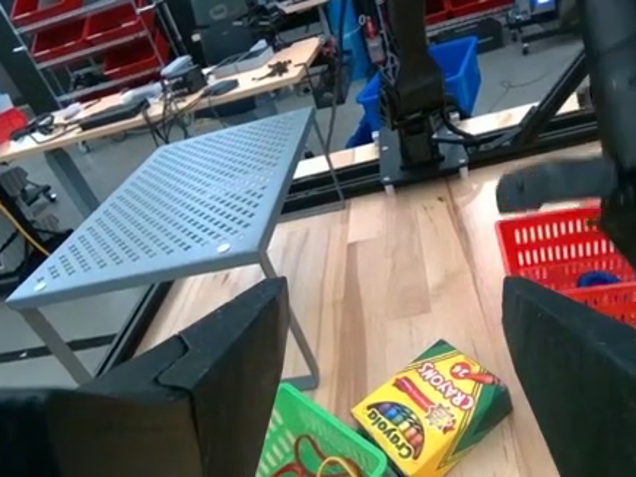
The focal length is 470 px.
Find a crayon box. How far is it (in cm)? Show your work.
Pixel: (428, 416)
Edges: (401, 371), (469, 449)
Size in the image = sqrt((469 - 401)^2 + (449 - 371)^2) = 103 px
Physical size: about 7.4 cm
Distance from the camera = focal length * physical size / size in the image = 470 * 7.4 / 103 = 33.8 cm
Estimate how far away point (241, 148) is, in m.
0.552
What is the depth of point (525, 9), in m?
3.741
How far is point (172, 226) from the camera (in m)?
0.423
